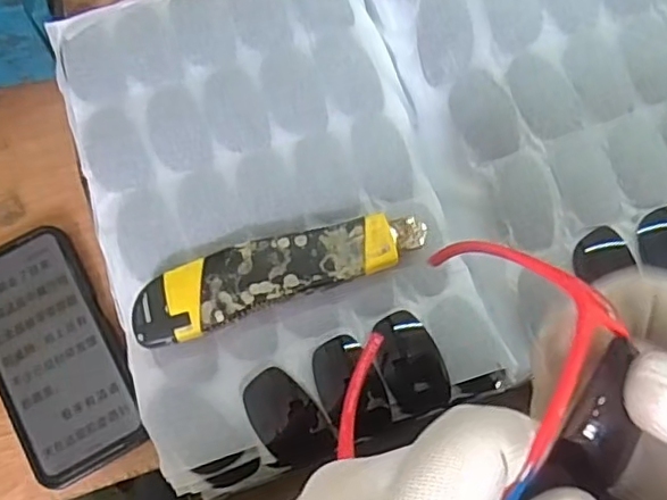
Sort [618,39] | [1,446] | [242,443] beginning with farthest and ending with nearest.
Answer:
1. [1,446]
2. [618,39]
3. [242,443]

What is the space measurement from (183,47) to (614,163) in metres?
0.264

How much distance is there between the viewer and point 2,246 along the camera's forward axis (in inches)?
19.22

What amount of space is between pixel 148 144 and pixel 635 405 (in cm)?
30.7

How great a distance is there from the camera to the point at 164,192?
387mm

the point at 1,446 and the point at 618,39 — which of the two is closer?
the point at 618,39

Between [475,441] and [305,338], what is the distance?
20.2cm

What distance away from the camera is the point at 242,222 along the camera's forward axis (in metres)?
0.378

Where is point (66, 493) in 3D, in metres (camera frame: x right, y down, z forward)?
(-0.172, 0.158, 0.441)

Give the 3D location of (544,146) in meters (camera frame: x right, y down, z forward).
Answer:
(0.122, -0.060, 0.377)

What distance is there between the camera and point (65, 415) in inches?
17.57

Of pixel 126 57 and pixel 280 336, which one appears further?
pixel 126 57

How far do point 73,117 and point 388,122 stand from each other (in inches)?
7.32

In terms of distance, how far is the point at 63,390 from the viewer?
0.453m

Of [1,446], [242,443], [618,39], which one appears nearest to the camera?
[242,443]

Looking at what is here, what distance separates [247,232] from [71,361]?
171mm

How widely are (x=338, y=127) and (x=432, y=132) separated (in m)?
0.059

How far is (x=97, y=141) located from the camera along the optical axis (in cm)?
39.6

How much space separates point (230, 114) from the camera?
0.397m

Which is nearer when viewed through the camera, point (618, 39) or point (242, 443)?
point (242, 443)

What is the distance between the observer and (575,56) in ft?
1.268

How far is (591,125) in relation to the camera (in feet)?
1.246

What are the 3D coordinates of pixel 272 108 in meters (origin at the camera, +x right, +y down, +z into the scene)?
(-0.036, -0.083, 0.394)
